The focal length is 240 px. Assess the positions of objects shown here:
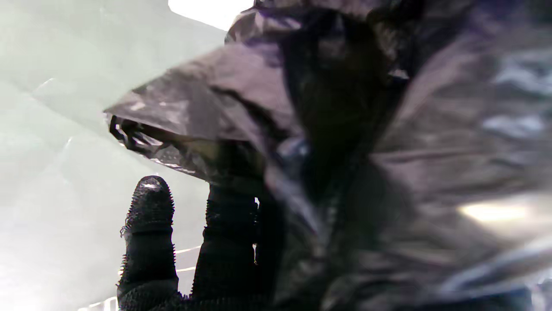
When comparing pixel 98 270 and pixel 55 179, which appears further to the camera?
pixel 98 270

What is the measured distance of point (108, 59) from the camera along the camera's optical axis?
35.8 cm

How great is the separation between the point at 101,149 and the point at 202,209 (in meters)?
0.197

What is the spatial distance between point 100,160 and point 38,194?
3.30 inches

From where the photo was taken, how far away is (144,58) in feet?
1.286

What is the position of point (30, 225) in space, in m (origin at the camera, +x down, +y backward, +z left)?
(0.090, -0.314, 0.326)

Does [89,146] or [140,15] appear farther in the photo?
[140,15]

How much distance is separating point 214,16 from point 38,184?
40.5 cm

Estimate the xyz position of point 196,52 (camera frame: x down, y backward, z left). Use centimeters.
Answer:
(-20.2, -45.0, 14.3)

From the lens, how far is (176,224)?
0.435 metres

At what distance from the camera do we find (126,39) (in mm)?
373

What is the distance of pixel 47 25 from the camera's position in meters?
0.312

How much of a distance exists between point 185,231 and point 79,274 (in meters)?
0.162

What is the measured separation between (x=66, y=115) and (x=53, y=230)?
0.538 ft

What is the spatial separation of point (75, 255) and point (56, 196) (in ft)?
0.311

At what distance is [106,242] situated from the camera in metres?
0.374

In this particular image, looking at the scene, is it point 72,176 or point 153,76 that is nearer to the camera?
point 72,176

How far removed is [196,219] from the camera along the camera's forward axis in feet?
1.494

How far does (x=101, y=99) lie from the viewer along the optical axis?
356 mm

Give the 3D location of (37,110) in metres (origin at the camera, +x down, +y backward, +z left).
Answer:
(-0.064, -0.310, 0.311)

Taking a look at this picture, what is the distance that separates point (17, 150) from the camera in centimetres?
30.0
